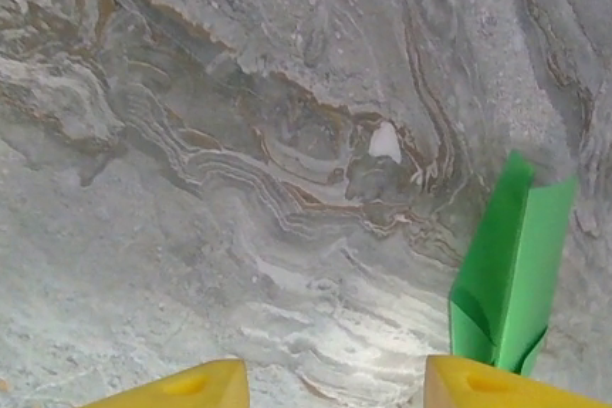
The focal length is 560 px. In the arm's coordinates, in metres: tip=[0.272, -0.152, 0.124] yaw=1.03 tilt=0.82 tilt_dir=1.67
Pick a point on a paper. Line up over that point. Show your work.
Paper: pixel (513, 270)
Spot straight below the gripper: (104, 289)
Offset right in the image ~ 0.219 m
Offset up in the image ~ -0.015 m, ignoring height (the point only appears above the landing spot because of the viewpoint)
Image right, in the arm's axes = (cos(yaw), sin(yaw)) = (cos(1.03), sin(1.03)) = (0.515, 0.857)
Image up, in the arm's axes = (-sin(yaw), cos(yaw)) = (-0.857, 0.515)
Move = offset right * image right + offset up * image up = 0.219 * (0.515, 0.857) + (-0.015) * (-0.857, 0.515) = (0.126, 0.180) m
New position = tip + move = (0.272, -0.152) + (0.126, 0.180) = (0.398, 0.028) m
Length of the move = sqrt(0.126**2 + 0.180**2) = 0.220 m
Lined up already (within 0.02 m)? 0.220 >= 0.02, so no
